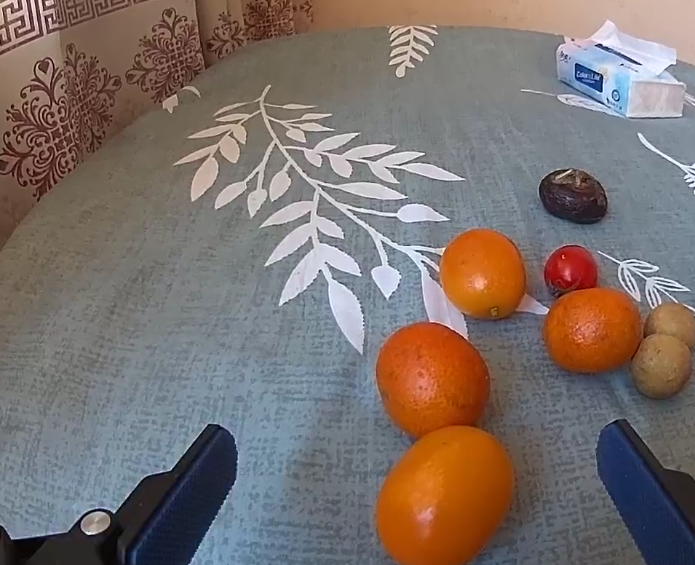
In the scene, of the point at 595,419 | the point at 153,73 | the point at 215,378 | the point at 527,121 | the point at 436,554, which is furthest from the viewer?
the point at 153,73

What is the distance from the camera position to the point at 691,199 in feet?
0.808

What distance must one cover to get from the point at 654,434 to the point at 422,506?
10.0 cm

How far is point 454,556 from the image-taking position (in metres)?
0.097

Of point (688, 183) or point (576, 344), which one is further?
point (688, 183)

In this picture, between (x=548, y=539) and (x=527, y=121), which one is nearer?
(x=548, y=539)

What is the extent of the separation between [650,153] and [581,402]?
0.267m

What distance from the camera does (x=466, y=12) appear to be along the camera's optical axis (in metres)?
0.994

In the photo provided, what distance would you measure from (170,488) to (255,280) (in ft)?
0.483

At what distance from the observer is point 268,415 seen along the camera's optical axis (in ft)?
0.525

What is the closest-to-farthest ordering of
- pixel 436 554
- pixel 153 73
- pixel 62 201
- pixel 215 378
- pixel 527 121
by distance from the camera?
1. pixel 436 554
2. pixel 215 378
3. pixel 62 201
4. pixel 527 121
5. pixel 153 73

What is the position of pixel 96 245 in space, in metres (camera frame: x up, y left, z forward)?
(0.024, 0.157, 0.247)

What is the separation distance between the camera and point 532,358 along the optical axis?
0.171 meters

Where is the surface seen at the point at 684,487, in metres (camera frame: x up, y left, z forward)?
(-0.041, -0.065, 0.063)

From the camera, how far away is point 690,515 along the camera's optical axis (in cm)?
5.5

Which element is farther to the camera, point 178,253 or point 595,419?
point 178,253

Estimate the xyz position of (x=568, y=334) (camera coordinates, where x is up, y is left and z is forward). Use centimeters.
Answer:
(-1.9, -8.0, 14.8)

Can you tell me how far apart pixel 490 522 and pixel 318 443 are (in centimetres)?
6.8

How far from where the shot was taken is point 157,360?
18.4 cm

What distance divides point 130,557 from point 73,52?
1.758 feet

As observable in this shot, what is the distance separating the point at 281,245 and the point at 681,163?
31.8 centimetres

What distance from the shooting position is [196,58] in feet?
1.823

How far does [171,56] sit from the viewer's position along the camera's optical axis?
0.515m
